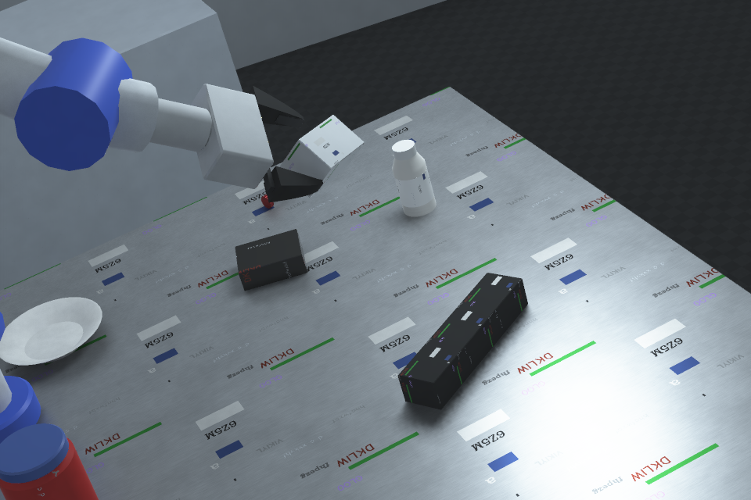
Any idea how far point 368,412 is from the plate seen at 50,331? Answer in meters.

0.52

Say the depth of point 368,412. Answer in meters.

1.73

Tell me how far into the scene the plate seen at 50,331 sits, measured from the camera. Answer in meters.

2.02

